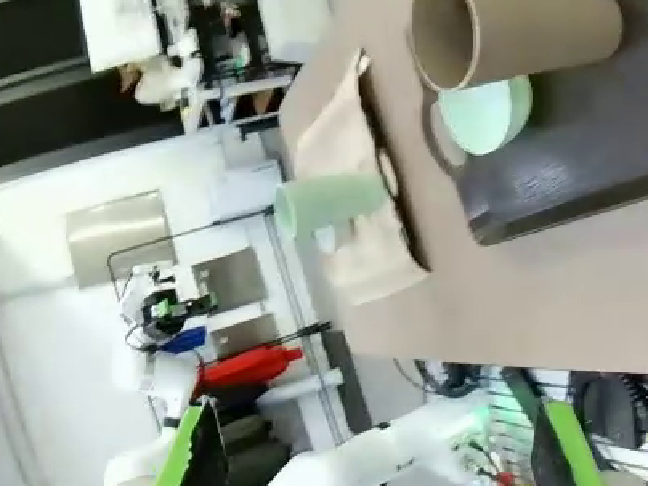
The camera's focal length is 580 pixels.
From where this photo was taken, how far away is the spot at pixel (28, 353)?
398 cm

The spot at pixel (16, 409) or the spot at pixel (467, 212): which one is nearer the camera?
the spot at pixel (467, 212)

Is the camera closer to the spot at pixel (594, 241) than to the spot at pixel (284, 106)? Return a boolean.
true

